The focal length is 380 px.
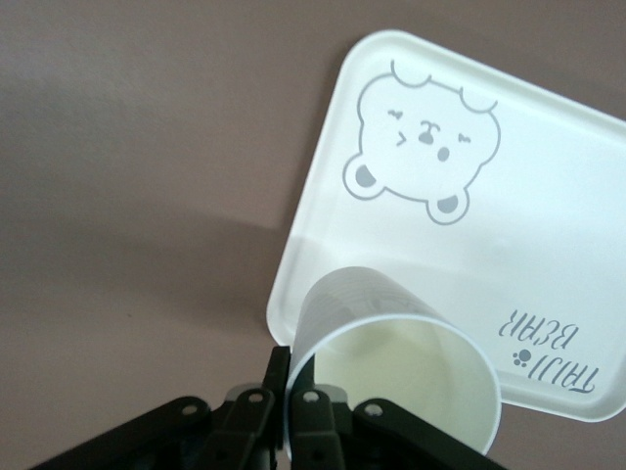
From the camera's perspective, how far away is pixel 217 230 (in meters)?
0.255

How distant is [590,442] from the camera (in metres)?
0.330

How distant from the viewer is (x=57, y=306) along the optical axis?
254 millimetres

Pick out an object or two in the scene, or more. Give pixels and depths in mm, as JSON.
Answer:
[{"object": "cup", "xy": [391, 362], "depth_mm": 210}, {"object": "cream bear tray", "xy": [548, 245], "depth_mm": 282}]

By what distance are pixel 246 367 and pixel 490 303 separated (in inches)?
7.45

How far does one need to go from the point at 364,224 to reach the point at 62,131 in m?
0.200

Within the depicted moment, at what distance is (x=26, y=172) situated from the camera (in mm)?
234

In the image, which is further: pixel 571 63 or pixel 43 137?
pixel 571 63

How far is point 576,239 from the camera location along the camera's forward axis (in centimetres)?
28.4

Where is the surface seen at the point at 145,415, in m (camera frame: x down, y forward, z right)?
(0.050, 0.107, -0.049)

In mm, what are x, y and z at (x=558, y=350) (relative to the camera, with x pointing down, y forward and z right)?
(90, 304, 197)

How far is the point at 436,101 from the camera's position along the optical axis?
0.812 feet

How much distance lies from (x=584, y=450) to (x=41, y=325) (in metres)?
0.448

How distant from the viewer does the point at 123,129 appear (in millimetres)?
235

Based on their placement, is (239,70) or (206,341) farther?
(206,341)

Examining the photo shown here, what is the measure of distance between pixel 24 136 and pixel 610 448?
1.688 ft

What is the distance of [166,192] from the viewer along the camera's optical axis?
0.806 ft

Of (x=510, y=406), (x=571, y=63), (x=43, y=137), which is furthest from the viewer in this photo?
(x=510, y=406)
